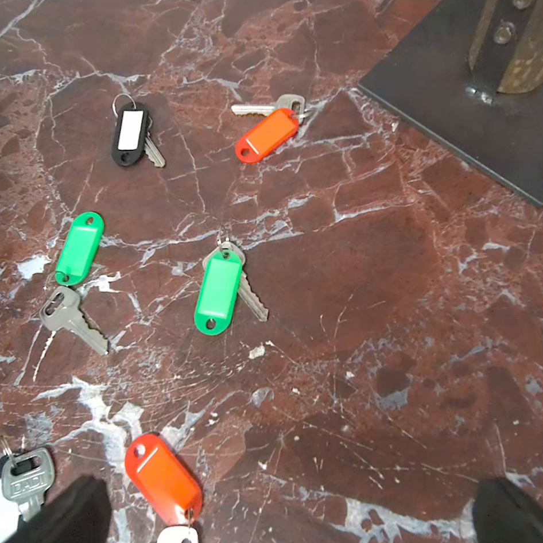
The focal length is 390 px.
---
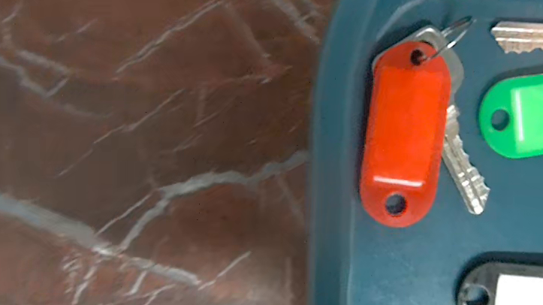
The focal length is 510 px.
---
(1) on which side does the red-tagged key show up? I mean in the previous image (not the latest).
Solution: left
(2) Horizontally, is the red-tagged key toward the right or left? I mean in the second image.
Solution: right
